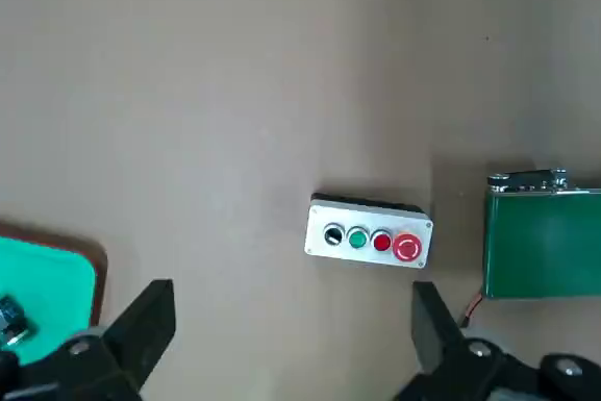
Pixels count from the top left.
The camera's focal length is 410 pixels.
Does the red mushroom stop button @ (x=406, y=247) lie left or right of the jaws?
right
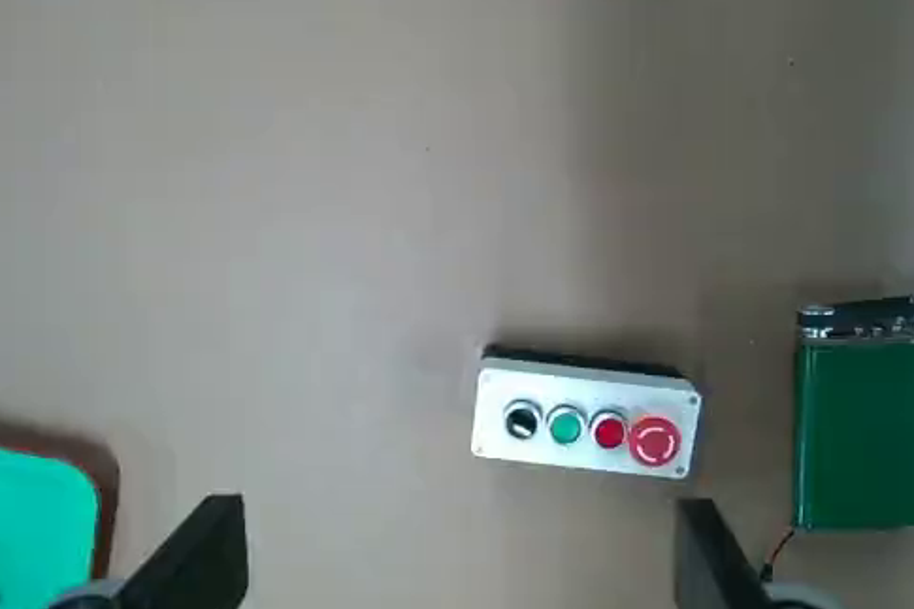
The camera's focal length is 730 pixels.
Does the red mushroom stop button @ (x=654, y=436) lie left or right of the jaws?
right
